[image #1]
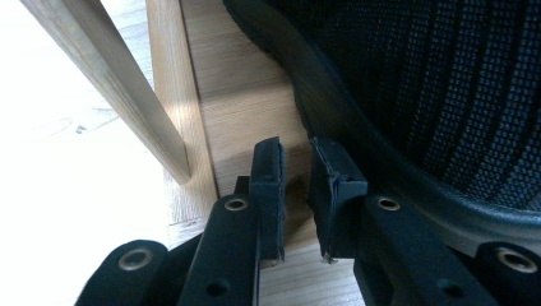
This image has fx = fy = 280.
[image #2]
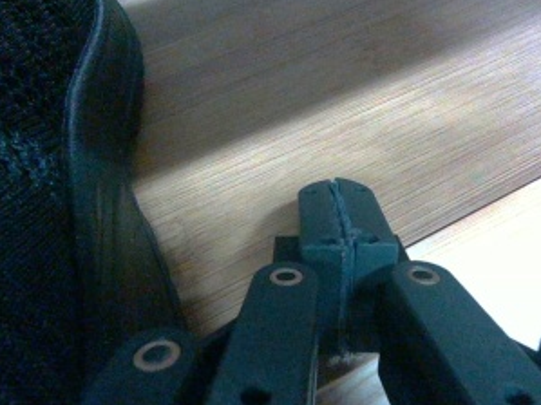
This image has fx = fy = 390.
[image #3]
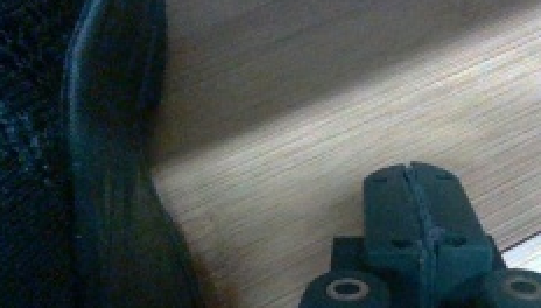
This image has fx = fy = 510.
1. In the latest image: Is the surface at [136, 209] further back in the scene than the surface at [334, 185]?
no
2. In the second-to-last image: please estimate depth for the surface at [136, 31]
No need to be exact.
approximately 172mm
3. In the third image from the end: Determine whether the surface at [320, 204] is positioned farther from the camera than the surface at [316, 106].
no
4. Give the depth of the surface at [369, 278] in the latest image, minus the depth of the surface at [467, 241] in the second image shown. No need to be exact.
-39mm
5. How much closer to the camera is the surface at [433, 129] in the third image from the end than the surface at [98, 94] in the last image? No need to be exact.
54mm
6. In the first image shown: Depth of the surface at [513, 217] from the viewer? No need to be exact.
approximately 62mm
